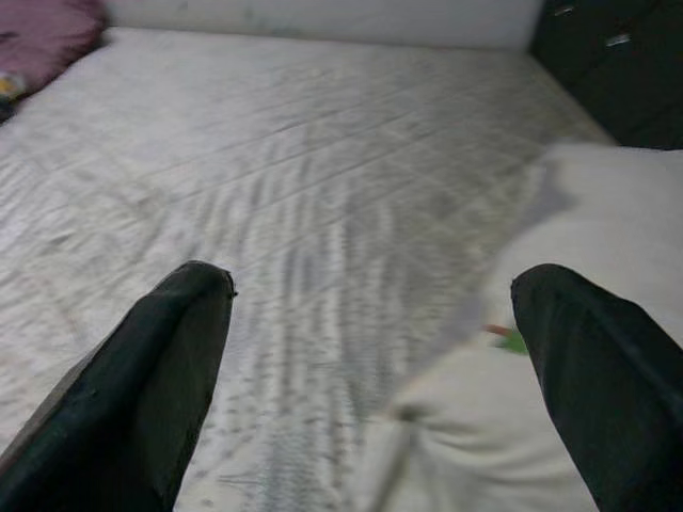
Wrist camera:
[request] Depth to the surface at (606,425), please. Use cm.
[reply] Looks like 7.2 cm.
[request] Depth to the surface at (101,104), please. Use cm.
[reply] Looks like 90.5 cm.
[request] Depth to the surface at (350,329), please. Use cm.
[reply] Looks like 51.0 cm.
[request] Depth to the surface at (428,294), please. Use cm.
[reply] Looks like 55.9 cm.
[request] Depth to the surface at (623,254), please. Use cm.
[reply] Looks like 39.6 cm.
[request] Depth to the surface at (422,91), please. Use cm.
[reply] Looks like 104.5 cm.
